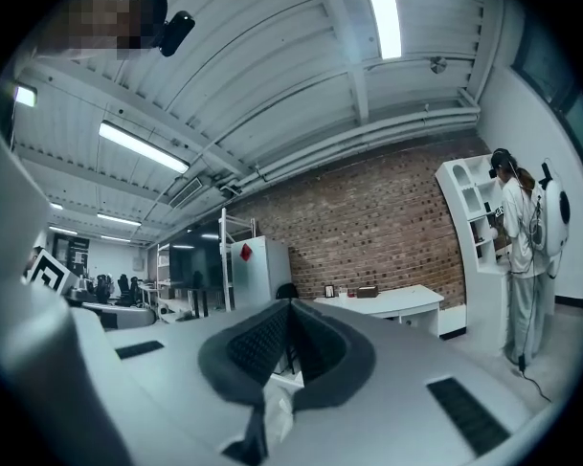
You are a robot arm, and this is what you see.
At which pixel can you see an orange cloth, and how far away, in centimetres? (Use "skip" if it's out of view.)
skip
